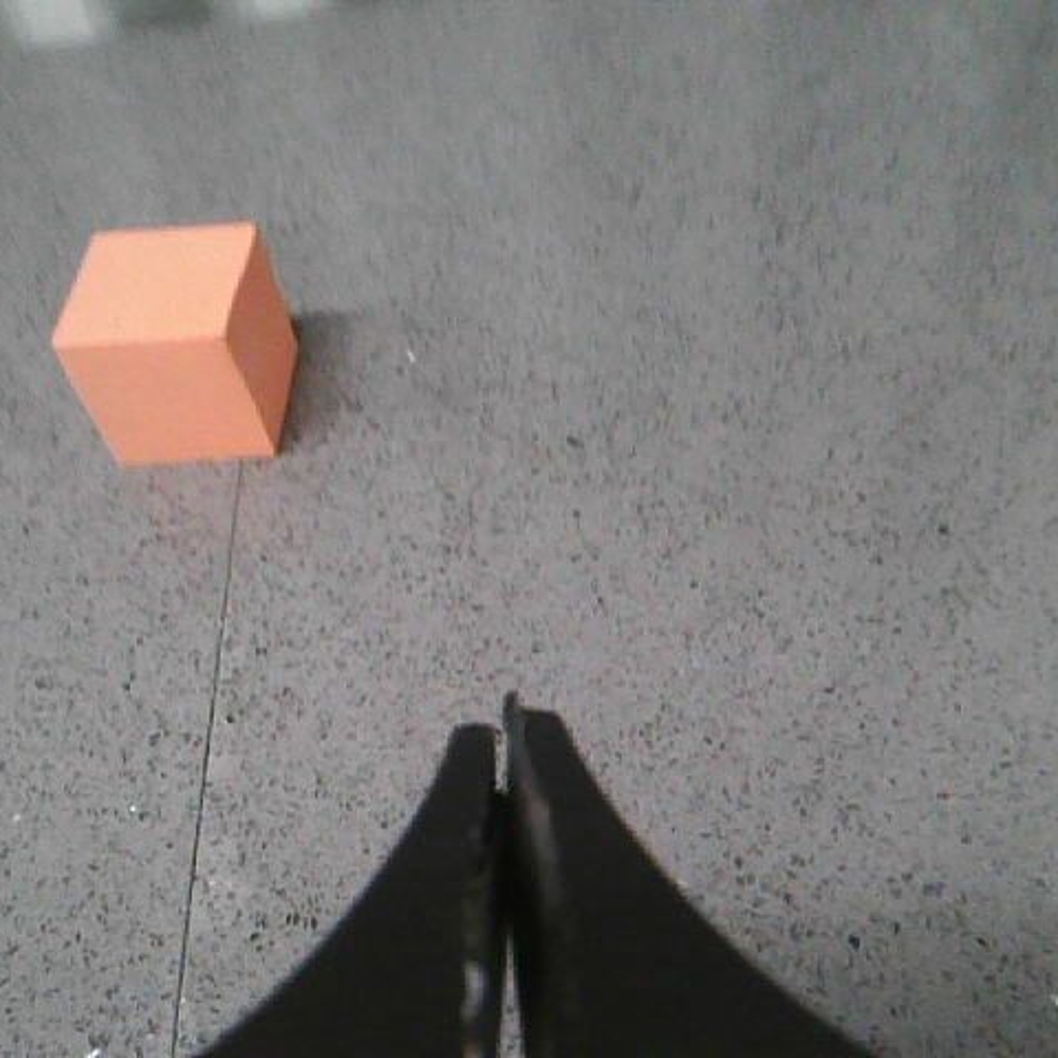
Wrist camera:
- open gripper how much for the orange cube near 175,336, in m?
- Approximately 0.090m.
